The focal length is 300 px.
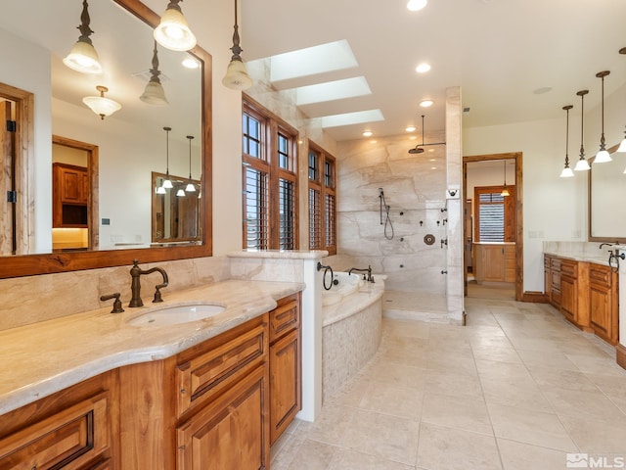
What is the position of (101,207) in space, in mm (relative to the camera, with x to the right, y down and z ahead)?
(-1023, -135, 1470)

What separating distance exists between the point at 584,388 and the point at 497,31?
321cm

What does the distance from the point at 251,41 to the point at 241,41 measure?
0.10 metres

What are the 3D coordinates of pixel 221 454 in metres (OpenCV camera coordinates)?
(-0.36, 0.86, 1.19)

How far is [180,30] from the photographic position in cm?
143

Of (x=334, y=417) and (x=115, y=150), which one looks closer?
(x=115, y=150)

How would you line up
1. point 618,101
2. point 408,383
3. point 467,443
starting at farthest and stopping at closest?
point 618,101
point 408,383
point 467,443

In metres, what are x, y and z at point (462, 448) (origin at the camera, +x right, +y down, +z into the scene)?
(0.86, 1.24, 1.76)

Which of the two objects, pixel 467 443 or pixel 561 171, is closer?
pixel 467 443

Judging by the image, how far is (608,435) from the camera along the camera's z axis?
1852 mm

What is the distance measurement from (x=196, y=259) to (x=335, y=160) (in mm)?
4800

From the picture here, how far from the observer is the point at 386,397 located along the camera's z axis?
233 cm

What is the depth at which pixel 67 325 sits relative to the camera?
1144mm

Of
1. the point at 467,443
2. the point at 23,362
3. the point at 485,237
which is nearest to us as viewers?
the point at 23,362

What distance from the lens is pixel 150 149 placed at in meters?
1.76

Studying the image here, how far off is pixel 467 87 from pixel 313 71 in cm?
209

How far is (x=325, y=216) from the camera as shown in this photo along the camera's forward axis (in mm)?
5762

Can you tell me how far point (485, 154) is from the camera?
18.1 feet

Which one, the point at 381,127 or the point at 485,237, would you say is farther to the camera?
the point at 485,237

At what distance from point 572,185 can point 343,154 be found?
157 inches

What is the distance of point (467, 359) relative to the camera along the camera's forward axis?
2.99 meters

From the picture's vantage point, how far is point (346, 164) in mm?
6305

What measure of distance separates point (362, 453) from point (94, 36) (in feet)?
8.42
